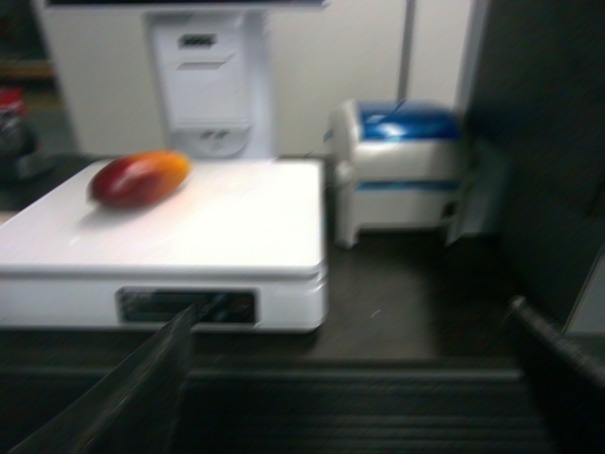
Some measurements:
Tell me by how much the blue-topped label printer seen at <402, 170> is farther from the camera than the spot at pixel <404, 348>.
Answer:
0.104 m.
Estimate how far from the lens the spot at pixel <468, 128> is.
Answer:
0.499 m.
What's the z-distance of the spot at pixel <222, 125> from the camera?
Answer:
0.602 m.
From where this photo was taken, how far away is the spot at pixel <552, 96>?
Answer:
0.314 m.
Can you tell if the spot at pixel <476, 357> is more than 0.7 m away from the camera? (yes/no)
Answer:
No.
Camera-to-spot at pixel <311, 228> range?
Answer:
0.409 m.
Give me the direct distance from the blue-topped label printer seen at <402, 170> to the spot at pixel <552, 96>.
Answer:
0.192 m.
